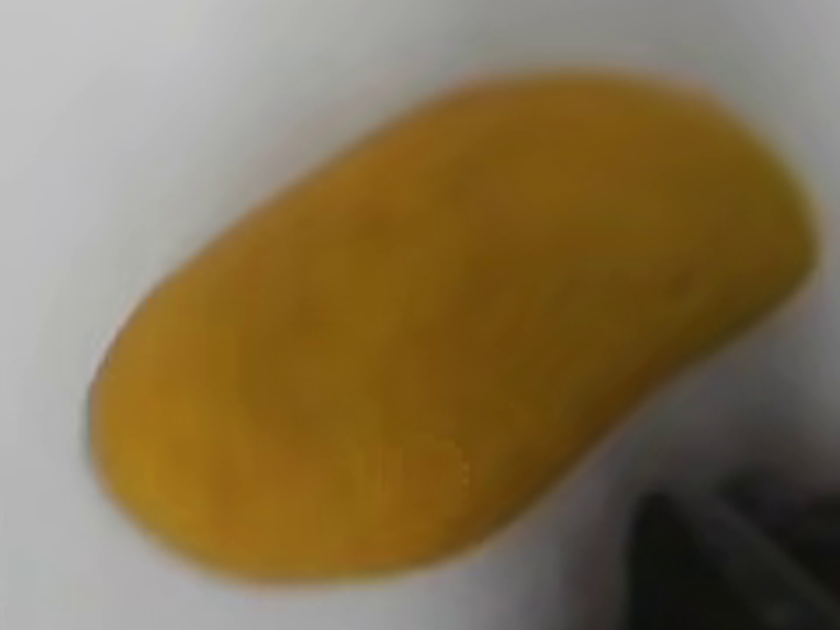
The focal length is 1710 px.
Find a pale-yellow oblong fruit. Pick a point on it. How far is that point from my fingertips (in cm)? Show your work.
Where the fingertips would meet: pixel (302, 628), depth ≈ 12.0 cm
Pale-yellow oblong fruit: pixel (386, 362), depth ≈ 26.9 cm
Forward = object depth - fingertip depth = 26.9 - 12.0 = 14.9 cm
Right of the fingertips ≈ 1.6 cm
Down from the fingertips ≈ -0.1 cm
Straight-line distance = sqrt(forward^2 + right^2 + down^2) = sqrt(14.9^2 + 1.6^2 + (-0.1)^2) = 15.0 cm
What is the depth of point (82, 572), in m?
0.337
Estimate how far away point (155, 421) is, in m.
0.280
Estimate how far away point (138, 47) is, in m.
0.320
